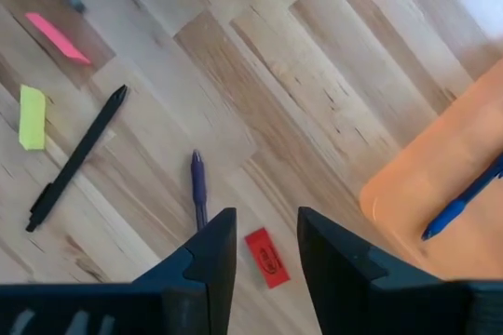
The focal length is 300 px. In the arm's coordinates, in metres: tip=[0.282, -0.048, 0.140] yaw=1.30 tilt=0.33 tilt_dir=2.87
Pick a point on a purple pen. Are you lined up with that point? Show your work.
Purple pen: at (200, 190)
Going straight down, the gripper lands at: (255, 185)
Offset right in the image ≈ -0.047 m
Offset up in the image ≈ -0.004 m
Image right, in the arm's axes = (cos(yaw), sin(yaw)) = (cos(1.30), sin(1.30)) = (0.267, 0.964)
Image up, in the arm's axes = (-sin(yaw), cos(yaw)) = (-0.964, 0.267)
Move = offset right × image right + offset up × image up = -0.047 × (0.267, 0.964) + (-0.004) × (-0.964, 0.267) = (-0.009, -0.046) m
Goal = tip + move = (0.282, -0.048) + (-0.009, -0.046) = (0.273, -0.094) m
Length of the move = √((-0.009)² + (-0.046)²) = 0.047 m
Lined up (within 0.02 m)? 0.047 ≥ 0.02, so no
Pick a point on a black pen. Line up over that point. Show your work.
Black pen: at (79, 158)
Going straight down, the gripper lands at: (255, 185)
Offset right in the image ≈ -0.146 m
Offset up in the image ≈ 0.022 m
Image right, in the arm's axes = (cos(yaw), sin(yaw)) = (cos(1.30), sin(1.30)) = (0.267, 0.964)
Image up, in the arm's axes = (-sin(yaw), cos(yaw)) = (-0.964, 0.267)
Move = offset right × image right + offset up × image up = -0.146 × (0.267, 0.964) + 0.022 × (-0.964, 0.267) = (-0.060, -0.135) m
Goal = tip + move = (0.282, -0.048) + (-0.060, -0.135) = (0.222, -0.183) m
Length of the move = √((-0.060)² + (-0.135)²) = 0.148 m
Lined up already (within 0.02 m)? 0.148 ≥ 0.02, so no
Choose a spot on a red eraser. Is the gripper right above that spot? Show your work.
Red eraser: at (266, 258)
Going straight down, the gripper lands at: (255, 185)
Offset right in the image ≈ 0.010 m
Offset up in the image ≈ -0.063 m
Image right, in the arm's axes = (cos(yaw), sin(yaw)) = (cos(1.30), sin(1.30)) = (0.267, 0.964)
Image up, in the arm's axes = (-sin(yaw), cos(yaw)) = (-0.964, 0.267)
Move = offset right × image right + offset up × image up = 0.010 × (0.267, 0.964) + (-0.063) × (-0.964, 0.267) = (0.063, -0.007) m
Goal = tip + move = (0.282, -0.048) + (0.063, -0.007) = (0.345, -0.055) m
Length of the move = √(0.063² + (-0.007)²) = 0.063 m
Lined up (within 0.02 m)? 0.063 ≥ 0.02, so no
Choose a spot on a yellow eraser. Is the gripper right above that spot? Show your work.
Yellow eraser: at (33, 115)
Going straight down, the gripper lands at: (255, 185)
Offset right in the image ≈ -0.178 m
Offset up in the image ≈ 0.055 m
Image right, in the arm's axes = (cos(yaw), sin(yaw)) = (cos(1.30), sin(1.30)) = (0.267, 0.964)
Image up, in the arm's axes = (-sin(yaw), cos(yaw)) = (-0.964, 0.267)
Move = offset right × image right + offset up × image up = -0.178 × (0.267, 0.964) + 0.055 × (-0.964, 0.267) = (-0.101, -0.157) m
Goal = tip + move = (0.282, -0.048) + (-0.101, -0.157) = (0.181, -0.205) m
Length of the move = √((-0.101)² + (-0.157)²) = 0.187 m
Lined up (within 0.02 m)? 0.187 ≥ 0.02, so no
